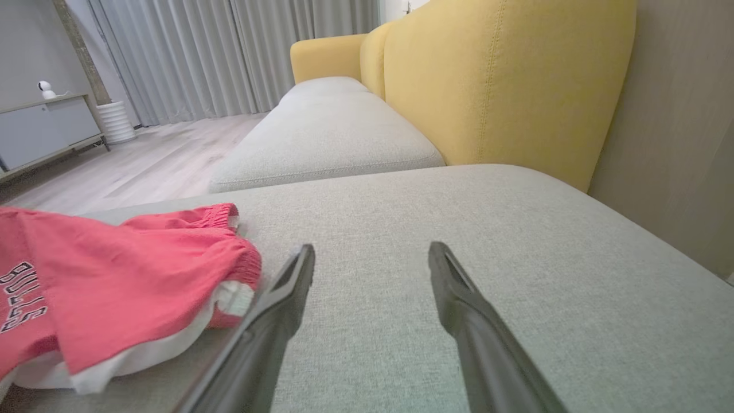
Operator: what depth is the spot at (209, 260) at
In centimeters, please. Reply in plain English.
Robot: Roughly 19.3 cm from the viewpoint.
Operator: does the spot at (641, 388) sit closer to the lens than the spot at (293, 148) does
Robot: yes
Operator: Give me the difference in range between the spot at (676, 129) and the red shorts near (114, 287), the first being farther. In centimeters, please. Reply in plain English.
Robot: It's 26.2 cm farther away.
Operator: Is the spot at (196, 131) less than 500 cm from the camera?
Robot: yes
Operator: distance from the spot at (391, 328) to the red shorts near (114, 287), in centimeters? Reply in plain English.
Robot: About 19.5 cm.
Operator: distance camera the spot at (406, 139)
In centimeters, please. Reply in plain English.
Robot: Depth: 68.1 cm.
